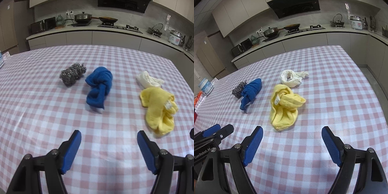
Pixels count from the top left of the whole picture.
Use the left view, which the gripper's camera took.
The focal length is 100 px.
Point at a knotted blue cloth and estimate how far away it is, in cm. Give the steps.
Pixel: (99, 88)
Edges: (86, 82), (110, 91)
Span in the image = √((110 - 86)² + (91 - 82)²) = 26 px
Physical span ≈ 5.8 cm
Distance = focal length · physical span / span in the image = 100 · 5.8 / 26 = 22.3 cm
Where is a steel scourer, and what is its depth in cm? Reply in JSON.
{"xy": [72, 74], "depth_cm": 23.5}
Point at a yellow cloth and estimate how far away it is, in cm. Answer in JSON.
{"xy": [159, 109], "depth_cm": 18.6}
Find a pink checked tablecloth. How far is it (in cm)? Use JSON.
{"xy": [29, 109], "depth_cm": 19.7}
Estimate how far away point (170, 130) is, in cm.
18.5
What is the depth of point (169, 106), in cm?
17.7
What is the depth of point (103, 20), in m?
1.21
